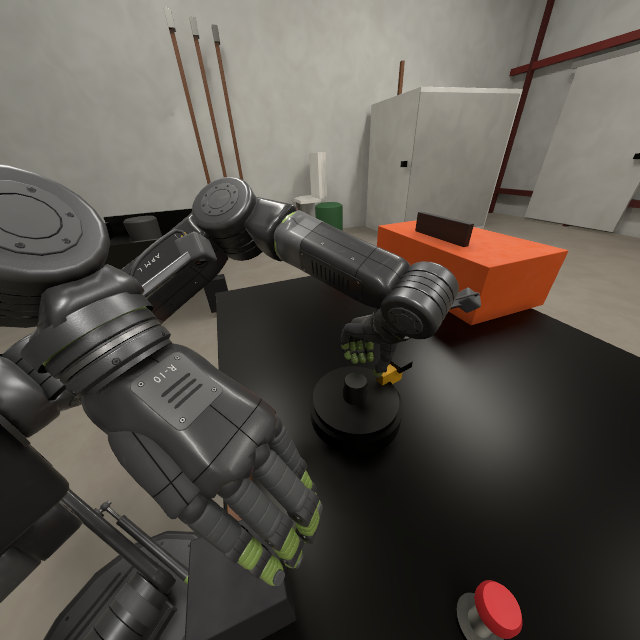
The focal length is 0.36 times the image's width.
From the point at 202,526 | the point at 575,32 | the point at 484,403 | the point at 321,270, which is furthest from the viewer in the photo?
the point at 575,32

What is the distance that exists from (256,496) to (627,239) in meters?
6.23

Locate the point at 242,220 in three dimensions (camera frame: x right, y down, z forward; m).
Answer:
(-0.108, -0.139, 0.360)

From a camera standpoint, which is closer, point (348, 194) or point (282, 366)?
point (282, 366)

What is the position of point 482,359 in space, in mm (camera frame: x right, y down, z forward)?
(400, 97, 635)

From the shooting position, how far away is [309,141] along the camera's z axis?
14.548 ft

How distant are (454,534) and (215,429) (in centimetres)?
38.7

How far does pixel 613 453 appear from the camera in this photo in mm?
430

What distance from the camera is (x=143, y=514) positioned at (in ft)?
3.72

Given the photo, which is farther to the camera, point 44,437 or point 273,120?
point 273,120

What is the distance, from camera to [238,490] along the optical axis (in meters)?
0.14

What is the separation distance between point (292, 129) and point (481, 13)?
12.445ft

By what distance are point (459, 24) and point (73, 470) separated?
742.7 cm

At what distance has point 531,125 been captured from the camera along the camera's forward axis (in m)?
4.99

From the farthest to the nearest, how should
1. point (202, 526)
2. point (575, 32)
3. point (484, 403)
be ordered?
point (575, 32) > point (484, 403) > point (202, 526)

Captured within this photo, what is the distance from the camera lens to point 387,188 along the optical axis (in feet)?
14.70

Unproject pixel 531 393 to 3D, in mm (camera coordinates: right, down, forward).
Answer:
(444, 154, 541)

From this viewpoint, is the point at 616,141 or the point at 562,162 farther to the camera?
the point at 562,162

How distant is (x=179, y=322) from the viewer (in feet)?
8.20

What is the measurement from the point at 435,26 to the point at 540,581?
6.68 meters

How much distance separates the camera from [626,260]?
3.27 meters

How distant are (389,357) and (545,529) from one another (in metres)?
0.30

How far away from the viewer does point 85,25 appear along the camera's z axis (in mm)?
3068
